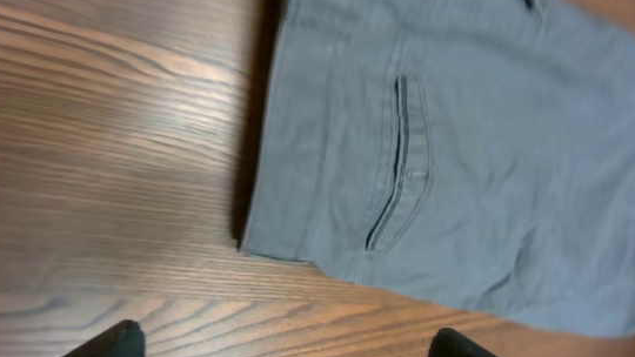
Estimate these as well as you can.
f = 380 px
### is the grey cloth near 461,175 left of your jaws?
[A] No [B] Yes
A

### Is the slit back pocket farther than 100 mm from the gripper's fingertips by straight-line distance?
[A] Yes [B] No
A

